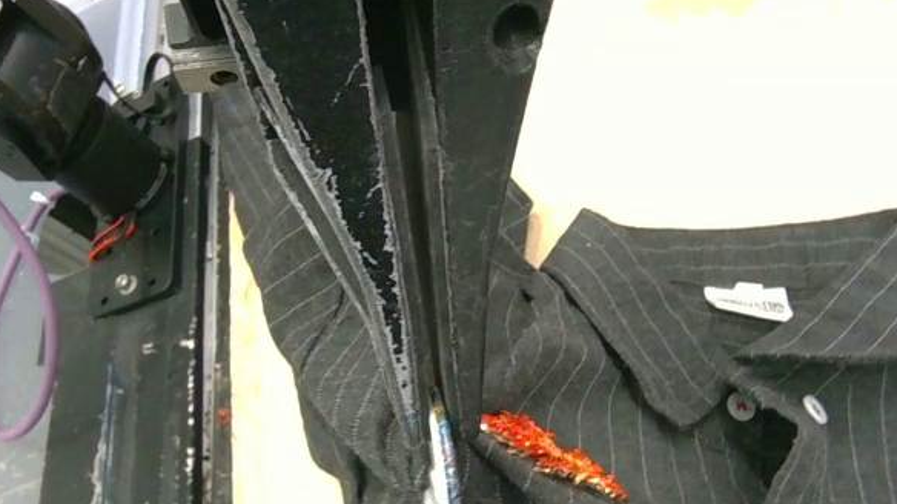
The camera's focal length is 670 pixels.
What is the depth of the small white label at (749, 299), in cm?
25.9
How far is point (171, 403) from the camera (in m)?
0.392
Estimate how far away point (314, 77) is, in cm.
9.0
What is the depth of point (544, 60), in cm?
38.7
